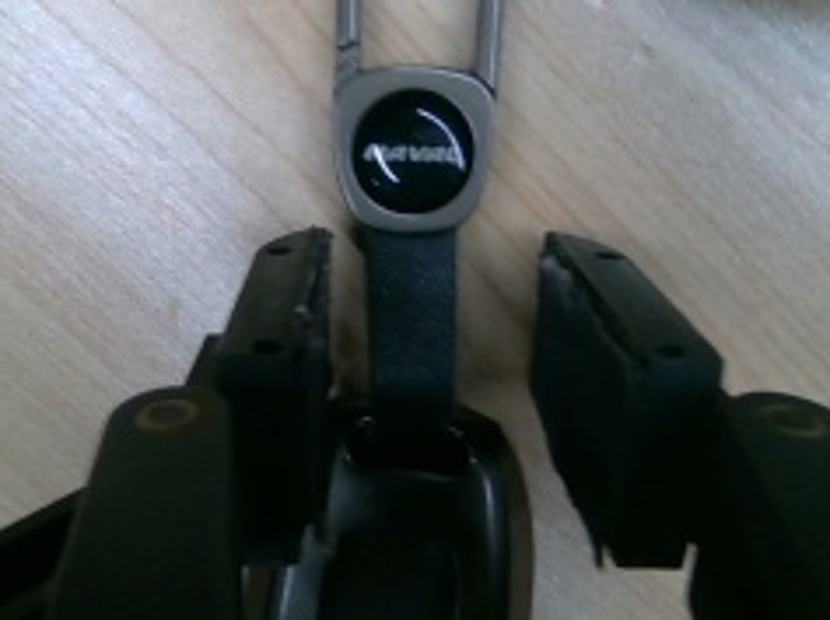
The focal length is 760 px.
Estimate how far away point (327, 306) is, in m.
0.088
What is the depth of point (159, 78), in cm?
10.5
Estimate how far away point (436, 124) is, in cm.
9.6
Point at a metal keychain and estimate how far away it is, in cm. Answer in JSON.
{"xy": [415, 110], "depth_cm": 9.6}
